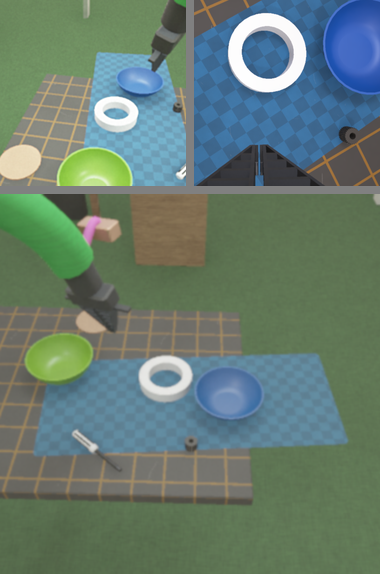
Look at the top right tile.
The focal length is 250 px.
Input: Of the bowl at (x=368, y=45) and the gear at (x=348, y=137), which do my fingertips lie closer to?
Output: gear
Input: If I wanted my jaws lined up with the roll of tape at (x=279, y=29), how far would I slide sideways, in cm?
Output: right by 3.0
Input: In the direction the fingers point, how far is the roll of tape at (x=279, y=29) ahead of the jaws, in cm?
Output: 22.1
Input: Looking through the gripper camera, what's the vertical distance between the gripper's aim line and the roll of tape at (x=279, y=29), in cm?
Output: up by 8.2
